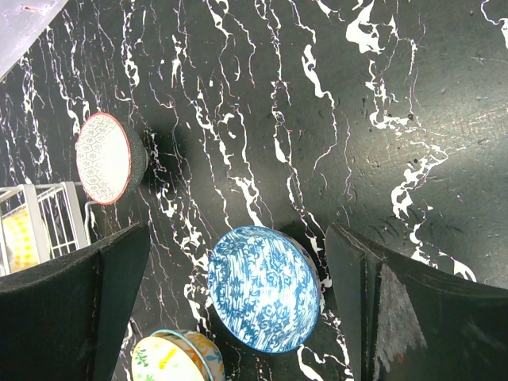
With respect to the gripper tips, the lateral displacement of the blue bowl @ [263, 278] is 19 mm right.
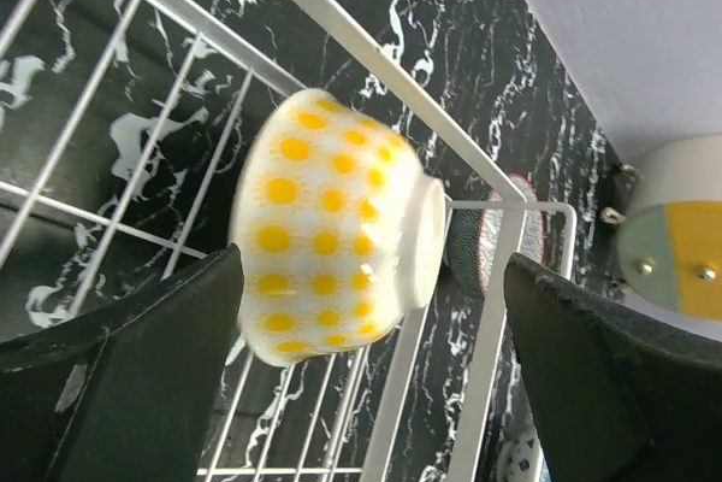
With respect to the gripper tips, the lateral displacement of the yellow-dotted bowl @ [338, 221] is 11 mm left.
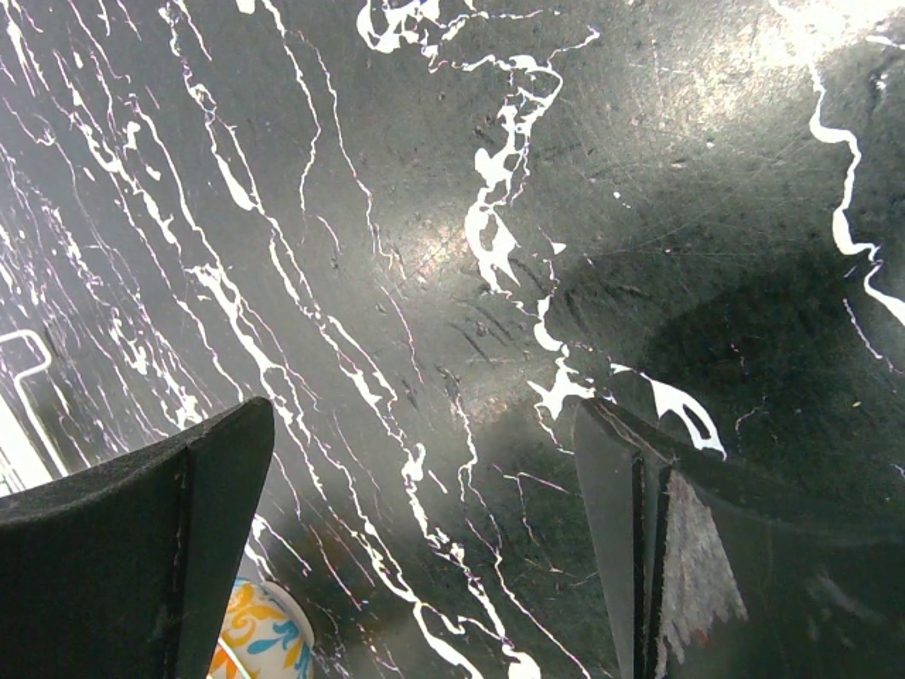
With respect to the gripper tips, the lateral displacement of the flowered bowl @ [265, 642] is 96 mm left.
